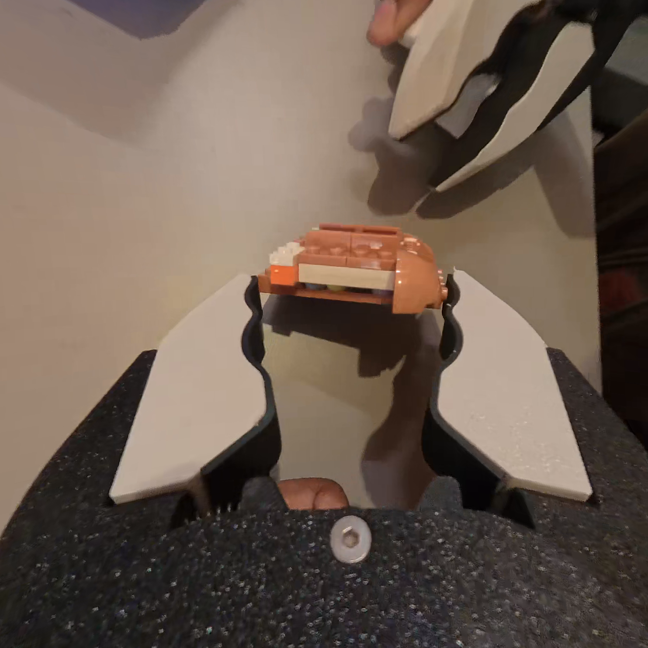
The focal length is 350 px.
[request] Quick sanity check: the orange lego build located at (350,273) more than 20 cm out from the camera? True or false?
[reply] false
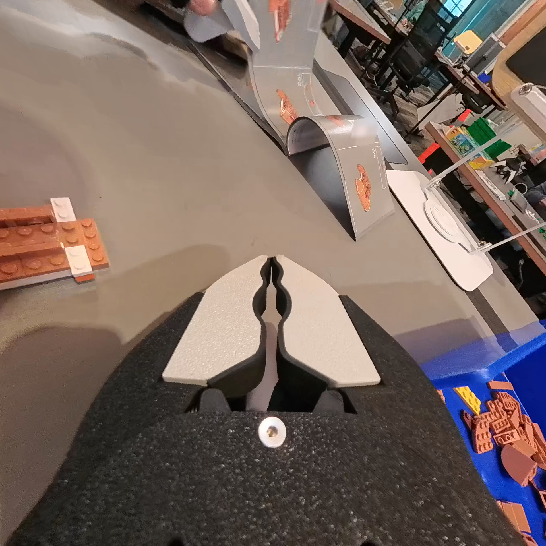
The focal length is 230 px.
[request] Quick sanity check: pixel (463,140) more than 200 cm out from the camera? True or false?
[reply] false
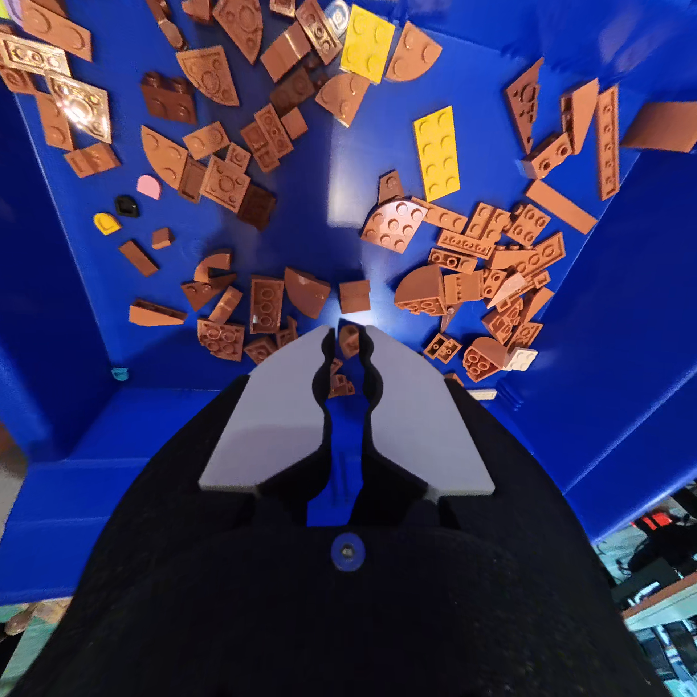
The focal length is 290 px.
[request] Quick sanity check: pixel (170,312) more than 8 cm out from the camera? True or false?
[reply] true
